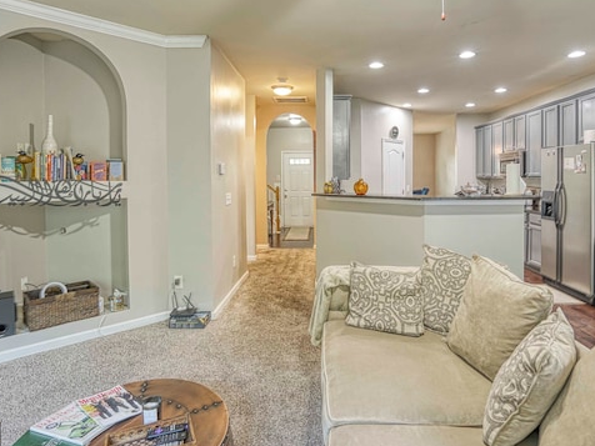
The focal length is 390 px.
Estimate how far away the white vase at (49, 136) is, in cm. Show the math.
Edge pixels: (48, 115), (54, 154)
Actual size ≈ 31.7 cm
Size in the image = √((54 − 48)² + (154 − 115)²) = 39 px
Depth = focal length × actual size / size in the image = 390 × 31.7 / 39 = 317.0 cm
